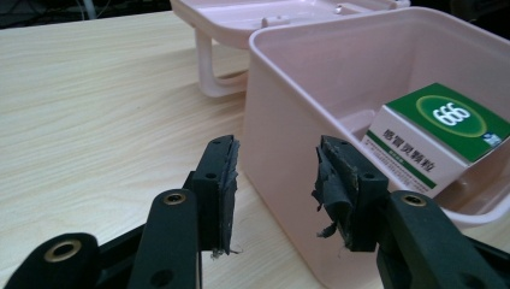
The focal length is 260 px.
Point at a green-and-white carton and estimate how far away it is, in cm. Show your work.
Position in the image: (434, 131)
Endpoints: (406, 95), (465, 170)
Apparent span = √((465 - 406)² + (170 - 95)²) = 95 px
Actual span ≈ 7.8 cm
Depth = focal length · actual span / apparent span = 260 · 7.8 / 95 = 21.3 cm
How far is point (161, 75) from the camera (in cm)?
34.2
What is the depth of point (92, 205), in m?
0.213
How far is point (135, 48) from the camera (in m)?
0.380
